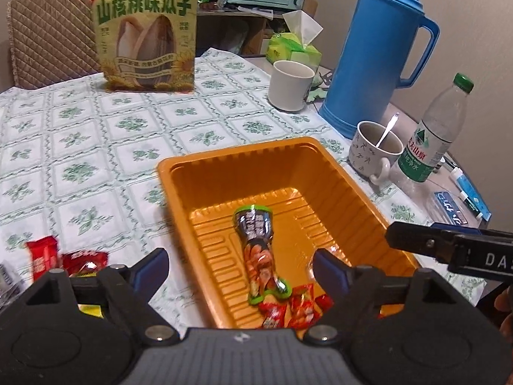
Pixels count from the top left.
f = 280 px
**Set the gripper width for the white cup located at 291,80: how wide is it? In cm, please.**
It's about 7.8 cm across.

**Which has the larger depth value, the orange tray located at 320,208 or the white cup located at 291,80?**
Probably the white cup.

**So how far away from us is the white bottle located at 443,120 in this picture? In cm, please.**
Approximately 32.6 cm.

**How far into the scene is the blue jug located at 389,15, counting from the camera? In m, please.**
Estimated at 0.353 m.

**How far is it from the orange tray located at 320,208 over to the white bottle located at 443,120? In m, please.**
Just about 0.234 m.

